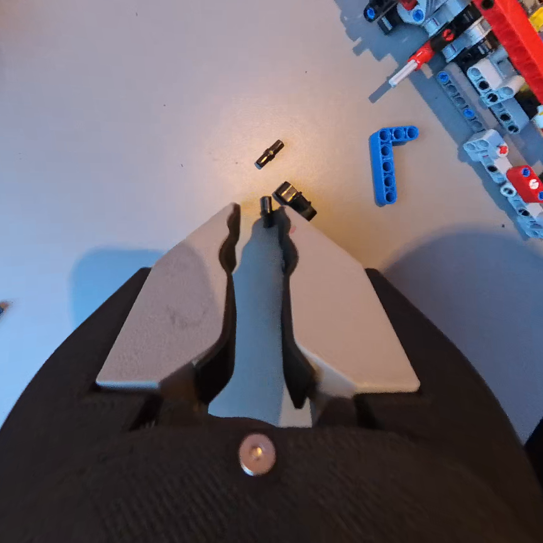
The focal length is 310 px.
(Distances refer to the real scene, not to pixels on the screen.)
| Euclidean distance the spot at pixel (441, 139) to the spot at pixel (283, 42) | 4.0 inches |
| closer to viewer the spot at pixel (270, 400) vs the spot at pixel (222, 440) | The spot at pixel (222, 440) |
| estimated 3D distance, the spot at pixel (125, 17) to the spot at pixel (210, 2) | 1.6 inches |
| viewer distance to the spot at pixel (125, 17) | 5.1 inches |
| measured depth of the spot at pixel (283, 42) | 5.7 inches |
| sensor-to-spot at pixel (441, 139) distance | 6.7 inches |
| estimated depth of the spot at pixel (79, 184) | 5.4 inches |
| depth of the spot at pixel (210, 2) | 5.3 inches |
